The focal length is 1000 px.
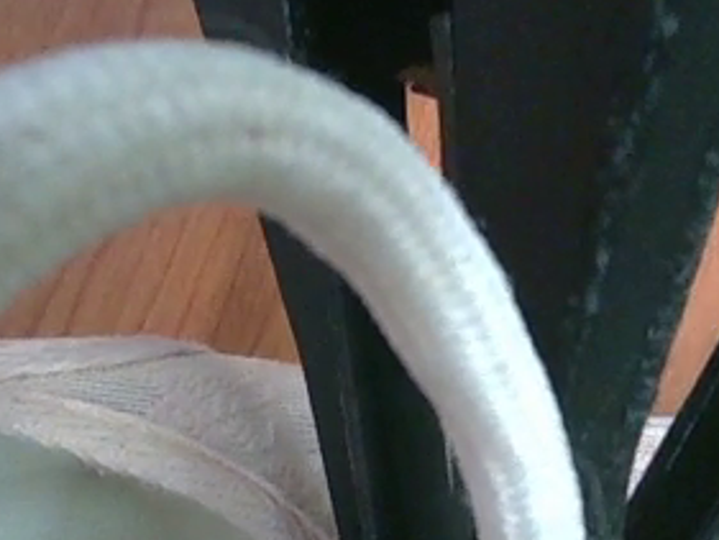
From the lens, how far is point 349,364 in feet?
0.287

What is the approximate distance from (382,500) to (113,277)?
0.119 m

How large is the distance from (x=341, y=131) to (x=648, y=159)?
0.068 ft

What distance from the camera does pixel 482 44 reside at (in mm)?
65

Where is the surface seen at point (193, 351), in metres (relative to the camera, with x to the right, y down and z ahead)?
(-0.021, 0.011, 0.128)

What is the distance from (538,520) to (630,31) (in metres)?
0.032

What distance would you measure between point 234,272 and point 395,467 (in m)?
0.113

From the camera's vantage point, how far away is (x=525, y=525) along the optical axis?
6.6cm

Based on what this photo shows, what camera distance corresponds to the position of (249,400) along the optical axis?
0.121 metres

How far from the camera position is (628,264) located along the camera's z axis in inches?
2.52

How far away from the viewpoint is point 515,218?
0.066m

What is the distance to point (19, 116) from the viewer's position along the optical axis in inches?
1.69

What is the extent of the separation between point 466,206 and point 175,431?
0.057 m

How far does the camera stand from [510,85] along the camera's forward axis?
0.064 metres

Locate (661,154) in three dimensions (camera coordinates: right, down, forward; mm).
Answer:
(18, -7, 60)

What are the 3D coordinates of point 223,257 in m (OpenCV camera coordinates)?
(-0.027, -0.002, 0.199)

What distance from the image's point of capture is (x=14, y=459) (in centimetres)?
13.7
